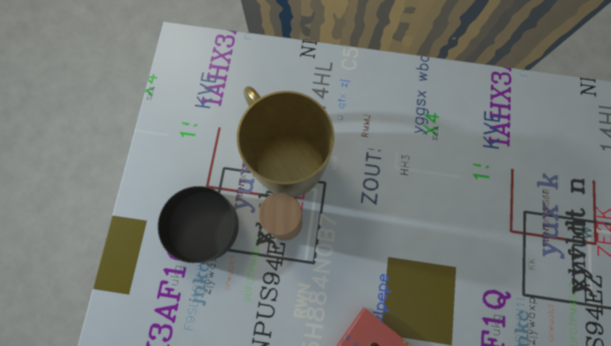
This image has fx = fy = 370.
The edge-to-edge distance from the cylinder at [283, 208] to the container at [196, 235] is 3.1 centimetres.
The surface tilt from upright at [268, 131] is 4 degrees.
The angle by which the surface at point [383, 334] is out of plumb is 90 degrees.
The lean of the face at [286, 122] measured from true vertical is 4 degrees.
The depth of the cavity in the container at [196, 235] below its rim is 2.8 centimetres.
